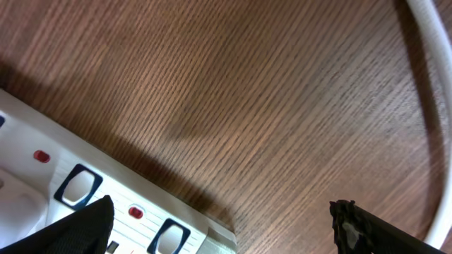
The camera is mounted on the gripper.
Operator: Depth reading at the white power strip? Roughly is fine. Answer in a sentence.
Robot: Its depth is about 4 in.
